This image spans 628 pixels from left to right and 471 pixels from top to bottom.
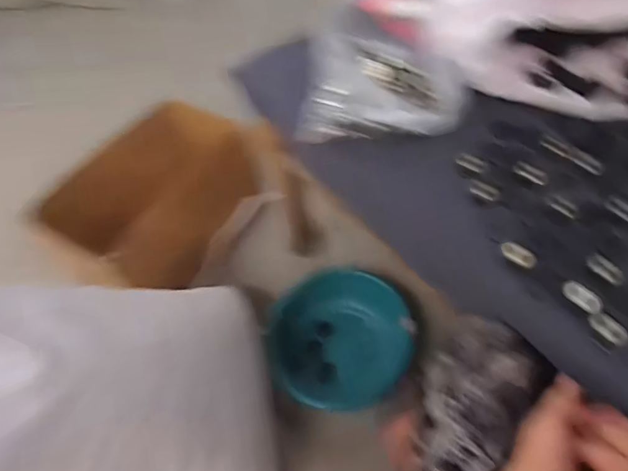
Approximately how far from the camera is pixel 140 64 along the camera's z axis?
2.00m

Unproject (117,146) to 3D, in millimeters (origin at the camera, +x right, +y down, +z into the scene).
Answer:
(-405, -196, 1044)

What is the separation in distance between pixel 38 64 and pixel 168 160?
1106 millimetres

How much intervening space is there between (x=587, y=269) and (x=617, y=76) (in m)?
0.36

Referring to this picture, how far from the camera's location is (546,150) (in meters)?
0.55

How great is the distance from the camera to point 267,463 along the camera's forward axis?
0.72 meters

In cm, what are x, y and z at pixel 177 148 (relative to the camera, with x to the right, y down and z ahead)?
(-29.5, -20.3, 108.3)

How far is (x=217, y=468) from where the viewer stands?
0.64 m

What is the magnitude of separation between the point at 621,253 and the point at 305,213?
2.111ft

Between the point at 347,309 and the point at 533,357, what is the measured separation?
0.51 m

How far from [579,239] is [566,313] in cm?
9.4

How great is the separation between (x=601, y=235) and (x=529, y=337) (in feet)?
0.47

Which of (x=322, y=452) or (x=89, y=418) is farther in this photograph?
(x=322, y=452)

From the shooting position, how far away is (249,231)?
3.566ft

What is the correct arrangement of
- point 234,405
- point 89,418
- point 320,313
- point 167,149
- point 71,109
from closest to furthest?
1. point 89,418
2. point 234,405
3. point 320,313
4. point 167,149
5. point 71,109

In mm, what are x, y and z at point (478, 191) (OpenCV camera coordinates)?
(193, -52, 520)

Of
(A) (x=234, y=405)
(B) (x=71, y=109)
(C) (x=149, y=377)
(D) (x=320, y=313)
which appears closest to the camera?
(C) (x=149, y=377)

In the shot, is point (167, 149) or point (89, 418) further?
point (167, 149)

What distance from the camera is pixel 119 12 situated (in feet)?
6.21

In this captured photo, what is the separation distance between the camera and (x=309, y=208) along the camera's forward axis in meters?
1.00

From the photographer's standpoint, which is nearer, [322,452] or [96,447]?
[96,447]

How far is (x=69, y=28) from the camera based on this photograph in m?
1.84

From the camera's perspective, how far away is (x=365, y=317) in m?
0.95
